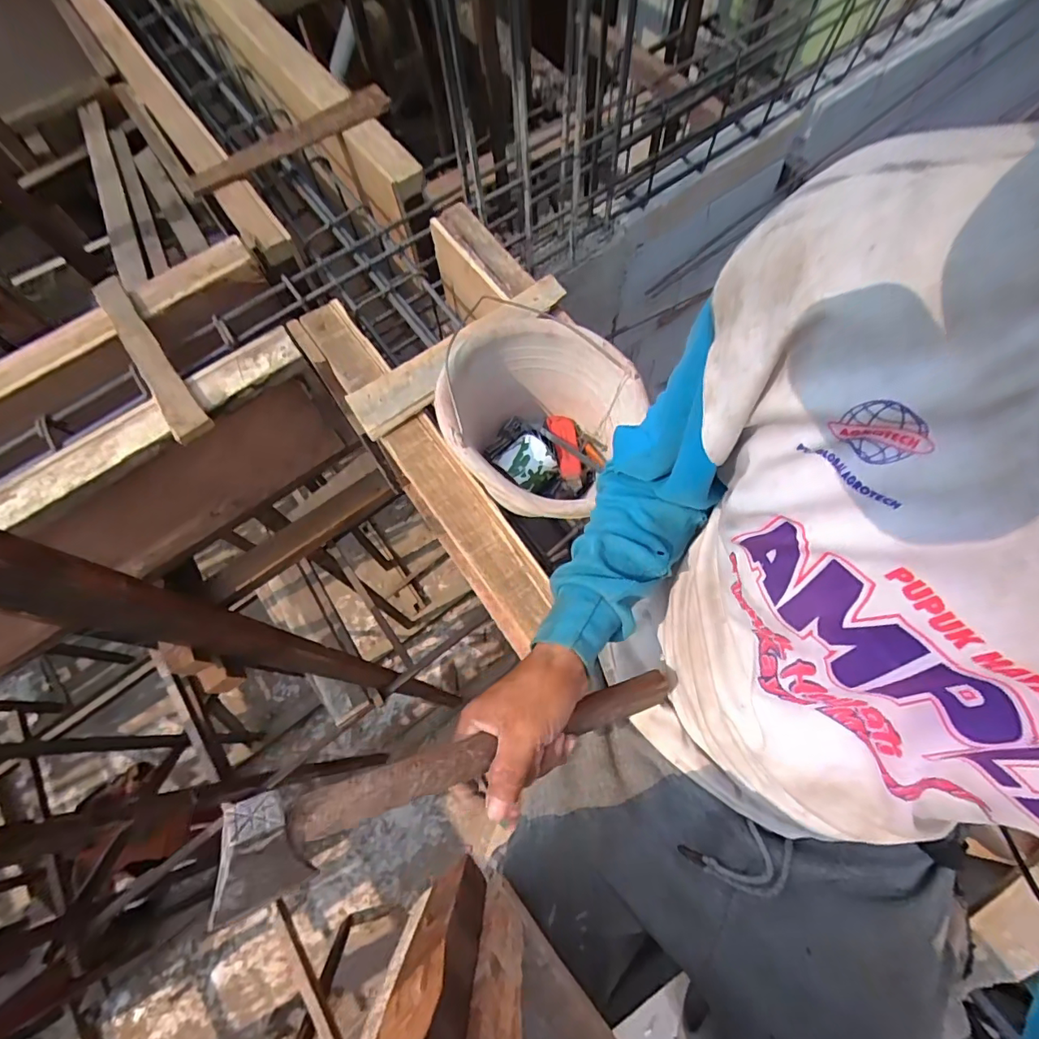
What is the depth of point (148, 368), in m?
0.793
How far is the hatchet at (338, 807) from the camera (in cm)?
37.2
